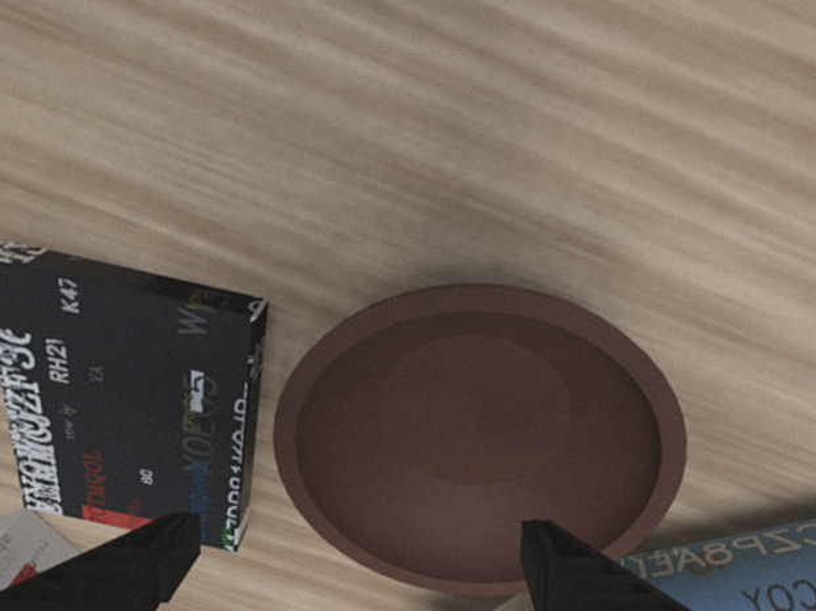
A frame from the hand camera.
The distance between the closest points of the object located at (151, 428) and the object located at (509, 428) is 1.4 cm.
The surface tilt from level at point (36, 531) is 90°.
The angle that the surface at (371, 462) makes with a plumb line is 55°.
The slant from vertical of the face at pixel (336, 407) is 49°.
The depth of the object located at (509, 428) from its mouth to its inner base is 1.6 cm.
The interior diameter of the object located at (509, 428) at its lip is 7.6 cm.
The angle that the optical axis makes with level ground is 60°.
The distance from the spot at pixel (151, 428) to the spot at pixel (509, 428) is 8.7 cm.
